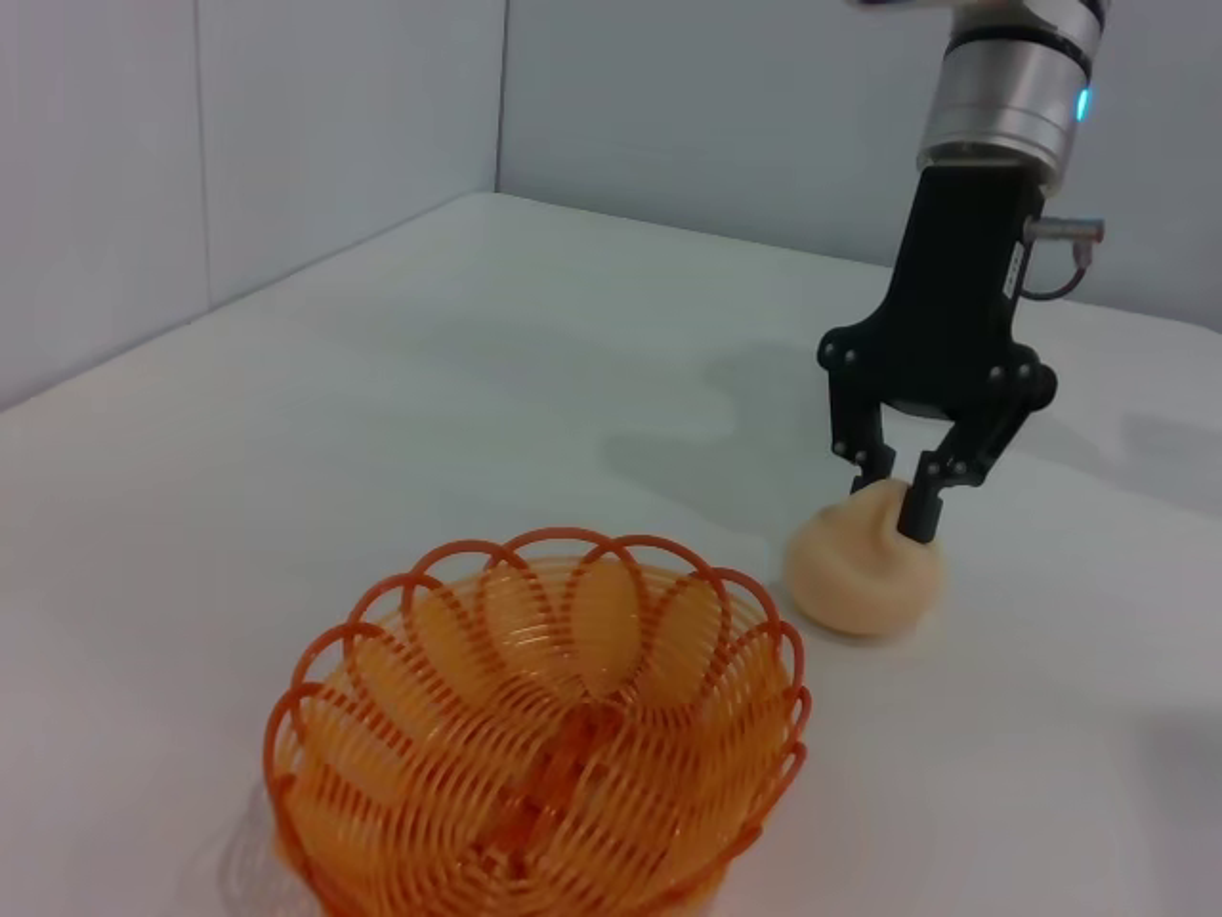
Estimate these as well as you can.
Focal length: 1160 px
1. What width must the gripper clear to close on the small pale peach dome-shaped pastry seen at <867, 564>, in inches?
I'd say 2.1 inches.
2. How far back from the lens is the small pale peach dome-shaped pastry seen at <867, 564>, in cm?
Close to 44.3 centimetres.
